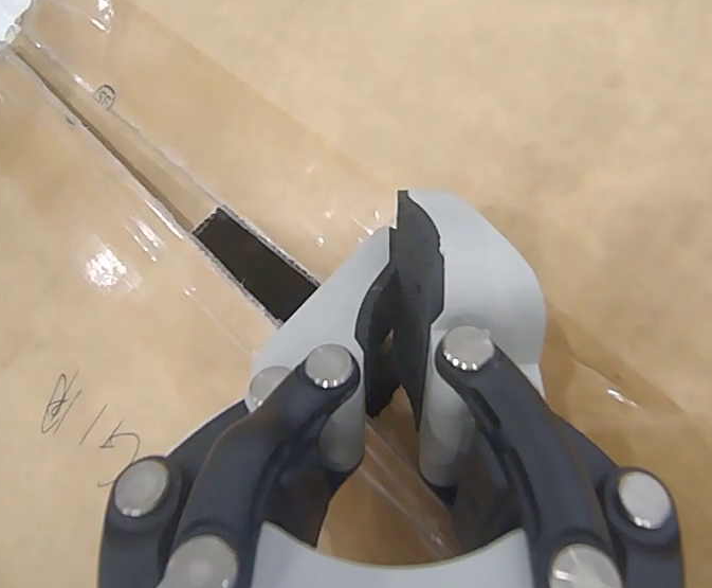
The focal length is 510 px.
<question>Please compute the straight-line distance between the surface at (672,254) and the surface at (625,505). Answer in centimetres. Just the number.</question>
<answer>5.3</answer>
<question>Quick one: depth of the surface at (625,505)? Answer in centimetres. Just the number.</question>
<answer>6.7</answer>
<question>What's the depth to the surface at (148,19)? Answer in centimetres. Just the number.</question>
<answer>15.5</answer>
<question>Distance between the surface at (83,479) and the surface at (148,19) please
Answer in centimetres. Just the number.</question>
<answer>13.3</answer>
<question>Which object has the greater depth, the surface at (60,432) or the surface at (205,514)?</question>
<answer>surface at (60,432)</answer>
